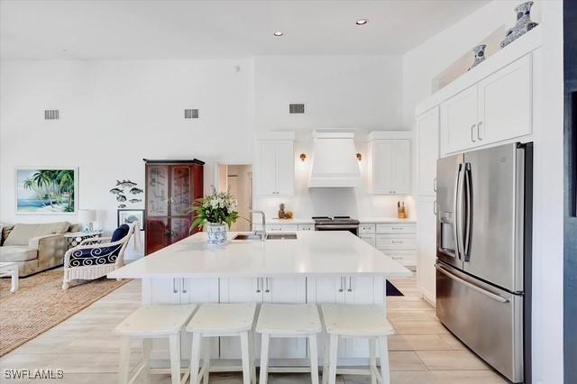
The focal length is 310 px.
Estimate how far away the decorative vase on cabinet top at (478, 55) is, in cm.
294.9
